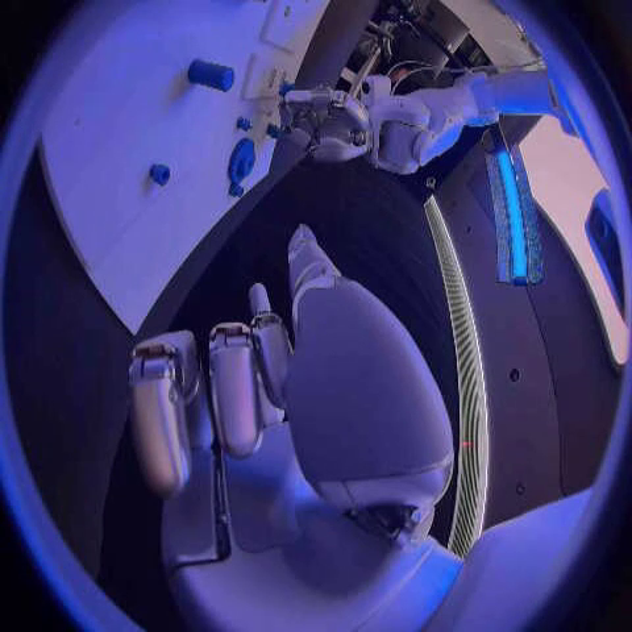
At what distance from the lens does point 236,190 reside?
25.3cm

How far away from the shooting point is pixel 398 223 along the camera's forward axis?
1541 millimetres

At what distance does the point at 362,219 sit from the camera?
1276mm

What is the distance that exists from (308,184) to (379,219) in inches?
26.18

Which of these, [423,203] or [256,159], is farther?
[423,203]

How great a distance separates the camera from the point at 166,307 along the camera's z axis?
221 mm

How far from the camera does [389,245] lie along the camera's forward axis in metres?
1.286

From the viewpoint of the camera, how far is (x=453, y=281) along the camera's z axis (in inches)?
55.15

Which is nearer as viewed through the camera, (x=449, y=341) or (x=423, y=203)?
(x=449, y=341)

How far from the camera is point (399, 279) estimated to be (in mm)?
1166

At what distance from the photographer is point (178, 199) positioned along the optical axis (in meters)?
0.148

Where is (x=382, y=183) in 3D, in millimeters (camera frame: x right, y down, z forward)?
(873, -1301, 1831)

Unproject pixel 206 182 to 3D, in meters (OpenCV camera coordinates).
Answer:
(-0.137, -0.140, 0.182)

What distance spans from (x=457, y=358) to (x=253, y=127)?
63.13 inches

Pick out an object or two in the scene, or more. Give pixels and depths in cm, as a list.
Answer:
- bench (357, 224): 121.7 cm

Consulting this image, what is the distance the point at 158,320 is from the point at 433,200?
321.2cm

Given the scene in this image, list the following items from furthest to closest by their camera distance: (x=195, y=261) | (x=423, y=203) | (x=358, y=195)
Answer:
1. (x=423, y=203)
2. (x=358, y=195)
3. (x=195, y=261)

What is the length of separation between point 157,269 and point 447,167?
3.496 metres
